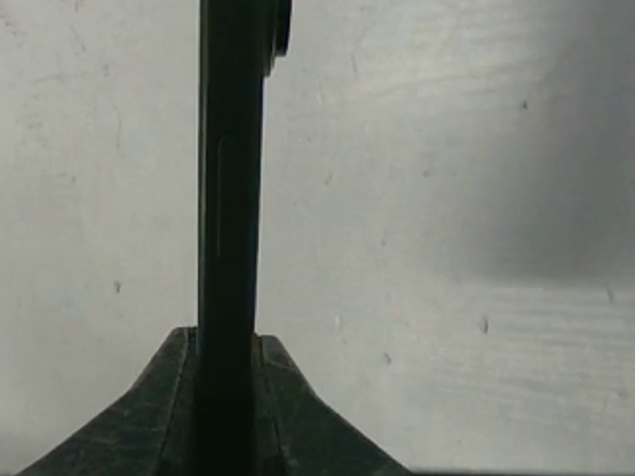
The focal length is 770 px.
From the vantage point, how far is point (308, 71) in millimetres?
264

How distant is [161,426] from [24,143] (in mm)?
293

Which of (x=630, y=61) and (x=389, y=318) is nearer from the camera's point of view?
(x=630, y=61)

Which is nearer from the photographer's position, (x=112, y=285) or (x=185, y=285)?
(x=185, y=285)

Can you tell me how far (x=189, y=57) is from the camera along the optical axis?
29.1cm

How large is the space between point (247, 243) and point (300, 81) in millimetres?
177

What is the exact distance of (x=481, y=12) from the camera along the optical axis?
23.1cm

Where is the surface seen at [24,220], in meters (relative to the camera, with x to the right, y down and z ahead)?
(-0.141, -0.009, 0.360)

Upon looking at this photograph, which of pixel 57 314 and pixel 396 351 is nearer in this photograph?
pixel 396 351

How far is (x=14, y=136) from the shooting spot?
355mm

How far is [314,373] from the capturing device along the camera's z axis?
11.12 inches

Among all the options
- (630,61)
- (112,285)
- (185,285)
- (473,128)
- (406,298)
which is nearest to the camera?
(630,61)

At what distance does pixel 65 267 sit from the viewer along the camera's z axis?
0.349 metres

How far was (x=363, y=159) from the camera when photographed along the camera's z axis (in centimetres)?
25.9

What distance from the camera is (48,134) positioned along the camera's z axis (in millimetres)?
341

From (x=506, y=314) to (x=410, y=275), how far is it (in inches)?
1.30

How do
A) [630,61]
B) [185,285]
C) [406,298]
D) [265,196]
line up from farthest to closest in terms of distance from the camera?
1. [185,285]
2. [265,196]
3. [406,298]
4. [630,61]

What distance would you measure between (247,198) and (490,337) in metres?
0.165

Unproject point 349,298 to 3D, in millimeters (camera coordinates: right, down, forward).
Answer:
(11, 21, 270)

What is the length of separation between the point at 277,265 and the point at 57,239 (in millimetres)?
125

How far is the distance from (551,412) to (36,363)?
25.1 centimetres

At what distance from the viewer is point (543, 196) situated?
9.03 inches

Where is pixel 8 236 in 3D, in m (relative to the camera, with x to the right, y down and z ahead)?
(-0.153, -0.001, 0.369)
